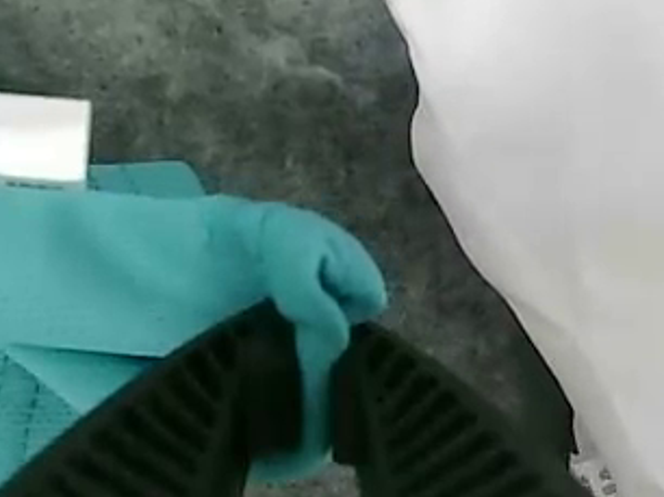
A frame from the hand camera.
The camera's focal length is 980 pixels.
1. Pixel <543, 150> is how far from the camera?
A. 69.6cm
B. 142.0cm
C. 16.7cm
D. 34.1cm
C
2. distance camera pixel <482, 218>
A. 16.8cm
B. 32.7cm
A
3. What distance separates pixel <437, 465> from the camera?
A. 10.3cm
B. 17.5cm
A
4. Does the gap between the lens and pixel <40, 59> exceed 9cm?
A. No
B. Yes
B
